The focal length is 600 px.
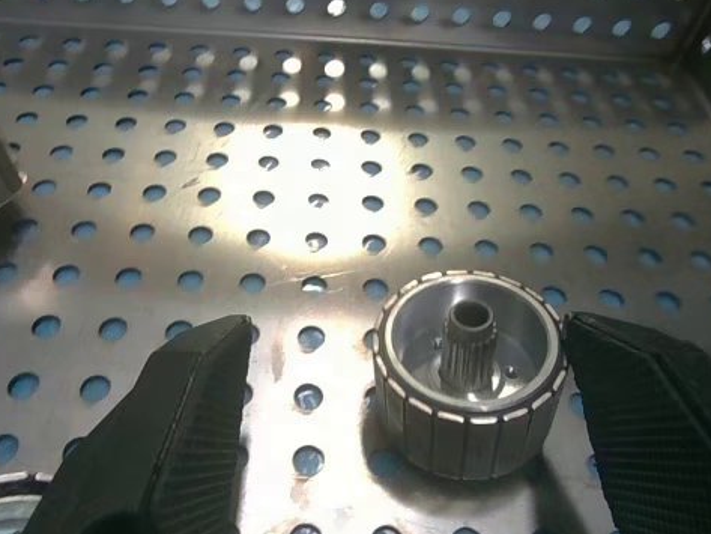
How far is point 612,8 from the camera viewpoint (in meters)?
0.213

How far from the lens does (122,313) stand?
0.135 meters

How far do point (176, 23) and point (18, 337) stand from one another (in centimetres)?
13.5

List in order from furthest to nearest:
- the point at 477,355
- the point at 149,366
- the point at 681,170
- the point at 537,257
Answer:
1. the point at 681,170
2. the point at 537,257
3. the point at 477,355
4. the point at 149,366

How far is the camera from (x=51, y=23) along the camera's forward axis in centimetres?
21.3

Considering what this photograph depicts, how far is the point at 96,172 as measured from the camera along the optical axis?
16.6 centimetres

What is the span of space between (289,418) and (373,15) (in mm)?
156

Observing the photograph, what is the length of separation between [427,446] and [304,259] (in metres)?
0.061

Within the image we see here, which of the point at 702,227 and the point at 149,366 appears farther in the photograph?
the point at 702,227

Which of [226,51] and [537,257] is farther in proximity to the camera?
[226,51]

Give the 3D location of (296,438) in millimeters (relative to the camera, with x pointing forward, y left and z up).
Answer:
(117, 12, -34)

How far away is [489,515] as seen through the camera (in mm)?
108

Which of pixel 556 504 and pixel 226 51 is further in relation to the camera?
pixel 226 51

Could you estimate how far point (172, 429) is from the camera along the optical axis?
6.6cm

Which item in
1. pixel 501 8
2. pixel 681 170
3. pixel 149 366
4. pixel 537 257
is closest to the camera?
pixel 149 366

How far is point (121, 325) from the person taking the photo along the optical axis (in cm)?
13.4

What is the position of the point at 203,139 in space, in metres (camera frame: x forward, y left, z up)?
(0.178, 0.046, 0.038)

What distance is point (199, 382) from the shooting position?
75 millimetres

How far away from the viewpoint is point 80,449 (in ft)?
0.219

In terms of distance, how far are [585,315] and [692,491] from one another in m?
0.040

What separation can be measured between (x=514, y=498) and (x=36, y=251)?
0.125 meters

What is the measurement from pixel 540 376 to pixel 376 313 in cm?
4.7

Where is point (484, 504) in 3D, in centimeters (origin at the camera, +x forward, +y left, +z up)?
(10.9, -2.4, -4.5)
